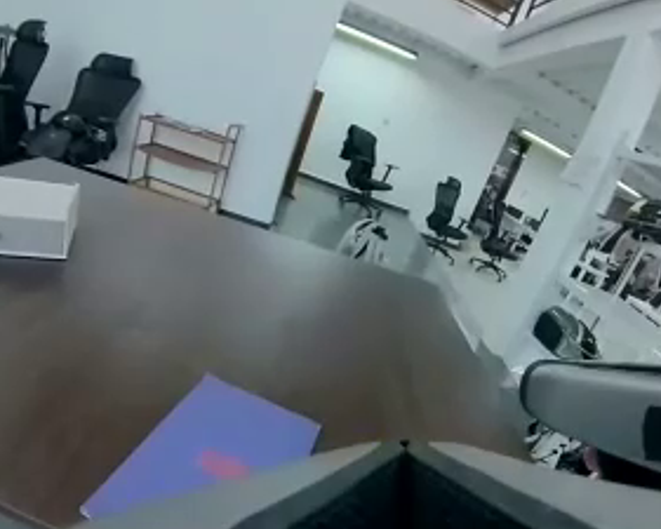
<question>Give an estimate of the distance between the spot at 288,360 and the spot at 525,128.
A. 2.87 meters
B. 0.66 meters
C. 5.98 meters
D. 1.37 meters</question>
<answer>C. 5.98 meters</answer>
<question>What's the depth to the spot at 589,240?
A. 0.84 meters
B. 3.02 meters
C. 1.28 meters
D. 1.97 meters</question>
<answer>D. 1.97 meters</answer>
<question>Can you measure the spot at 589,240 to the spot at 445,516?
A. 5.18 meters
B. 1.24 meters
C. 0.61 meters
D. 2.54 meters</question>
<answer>D. 2.54 meters</answer>
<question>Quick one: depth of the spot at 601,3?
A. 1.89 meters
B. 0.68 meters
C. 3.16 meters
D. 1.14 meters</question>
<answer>A. 1.89 meters</answer>
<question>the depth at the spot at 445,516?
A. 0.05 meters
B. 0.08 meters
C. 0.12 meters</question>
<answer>B. 0.08 meters</answer>
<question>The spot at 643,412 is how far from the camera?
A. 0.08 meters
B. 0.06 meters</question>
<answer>A. 0.08 meters</answer>
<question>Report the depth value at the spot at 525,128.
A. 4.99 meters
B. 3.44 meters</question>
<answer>A. 4.99 meters</answer>
